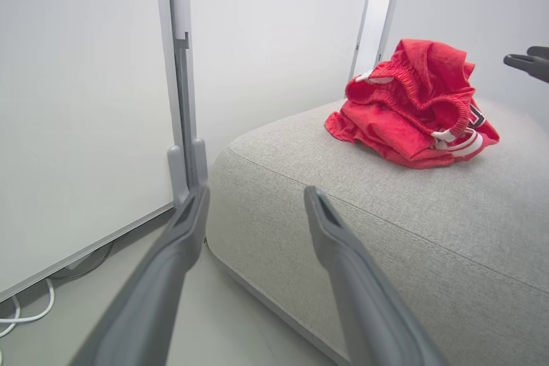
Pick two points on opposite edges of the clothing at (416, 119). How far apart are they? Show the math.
Actual size: about 15.2 cm
Endpoints: (398, 163), (448, 45)
Size in pixels = sqrt((448 - 398)^2 + (163 - 45)^2) = 128 px
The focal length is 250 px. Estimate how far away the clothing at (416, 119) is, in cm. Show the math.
Depth = focal length * actual size / size in pixels = 250 * 15.2 / 128 = 29.7 cm
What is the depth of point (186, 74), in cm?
59.8
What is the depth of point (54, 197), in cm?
45.6
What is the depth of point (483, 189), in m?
0.288
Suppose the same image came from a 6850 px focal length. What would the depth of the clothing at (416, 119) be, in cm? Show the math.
Depth = focal length * actual size / size in pixels = 6850 * 15.2 / 128 = 813.4 cm
